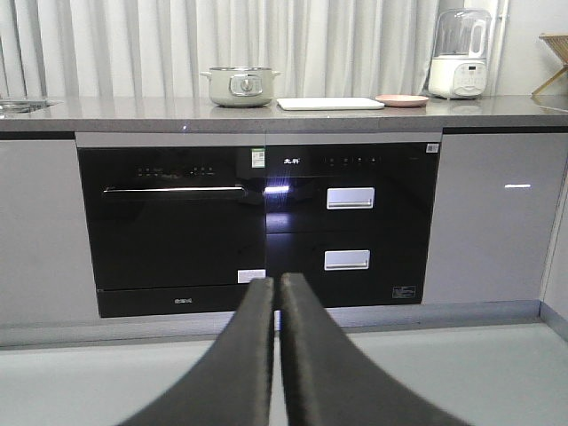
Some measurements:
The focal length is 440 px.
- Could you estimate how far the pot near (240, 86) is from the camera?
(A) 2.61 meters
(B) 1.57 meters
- B
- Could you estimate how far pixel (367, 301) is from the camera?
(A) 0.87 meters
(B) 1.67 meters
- B
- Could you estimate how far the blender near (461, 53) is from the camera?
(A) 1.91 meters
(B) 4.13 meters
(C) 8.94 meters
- A
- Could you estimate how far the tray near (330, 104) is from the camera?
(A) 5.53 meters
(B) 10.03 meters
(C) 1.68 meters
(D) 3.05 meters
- C
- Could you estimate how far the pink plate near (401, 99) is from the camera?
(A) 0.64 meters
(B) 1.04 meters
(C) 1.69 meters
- C
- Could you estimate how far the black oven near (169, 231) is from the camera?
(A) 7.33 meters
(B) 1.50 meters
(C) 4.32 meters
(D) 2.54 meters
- B
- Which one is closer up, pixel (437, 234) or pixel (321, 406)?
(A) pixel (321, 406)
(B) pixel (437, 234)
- A
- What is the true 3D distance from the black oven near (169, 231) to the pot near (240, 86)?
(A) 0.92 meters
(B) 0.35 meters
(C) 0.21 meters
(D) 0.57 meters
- D
